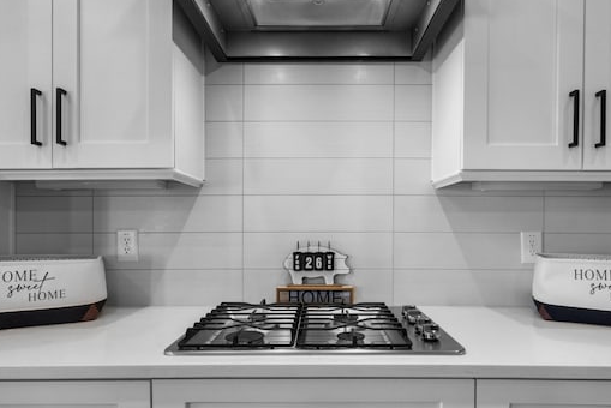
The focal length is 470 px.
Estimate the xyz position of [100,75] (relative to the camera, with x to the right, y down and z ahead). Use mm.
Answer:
(-598, -376, 1358)

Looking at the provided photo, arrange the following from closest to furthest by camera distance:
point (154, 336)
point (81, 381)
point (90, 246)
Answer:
point (81, 381) < point (154, 336) < point (90, 246)

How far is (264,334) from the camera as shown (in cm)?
129

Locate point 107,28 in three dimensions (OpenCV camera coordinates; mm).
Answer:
(-574, -509, 1351)

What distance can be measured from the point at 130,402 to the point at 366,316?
732mm

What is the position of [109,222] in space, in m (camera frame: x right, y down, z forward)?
(-0.73, 0.07, 1.75)

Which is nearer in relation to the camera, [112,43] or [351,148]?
[112,43]

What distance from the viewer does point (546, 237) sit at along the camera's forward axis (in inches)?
69.4

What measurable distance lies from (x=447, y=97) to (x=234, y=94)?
76cm

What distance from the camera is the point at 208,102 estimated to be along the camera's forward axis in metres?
1.77

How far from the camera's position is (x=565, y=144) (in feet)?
4.63

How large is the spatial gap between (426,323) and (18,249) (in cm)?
148

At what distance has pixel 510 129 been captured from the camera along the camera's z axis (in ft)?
4.61

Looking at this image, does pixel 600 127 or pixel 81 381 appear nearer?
pixel 81 381

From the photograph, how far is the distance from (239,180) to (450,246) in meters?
0.82

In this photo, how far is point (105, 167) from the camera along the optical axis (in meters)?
1.37

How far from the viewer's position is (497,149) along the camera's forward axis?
1.40m

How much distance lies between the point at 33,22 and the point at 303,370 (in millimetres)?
1236

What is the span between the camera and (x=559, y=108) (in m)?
1.41

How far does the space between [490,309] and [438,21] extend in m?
1.01

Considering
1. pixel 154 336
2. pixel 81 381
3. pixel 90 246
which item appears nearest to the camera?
pixel 81 381

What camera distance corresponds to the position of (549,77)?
4.61 feet

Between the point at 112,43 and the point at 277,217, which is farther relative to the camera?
the point at 277,217
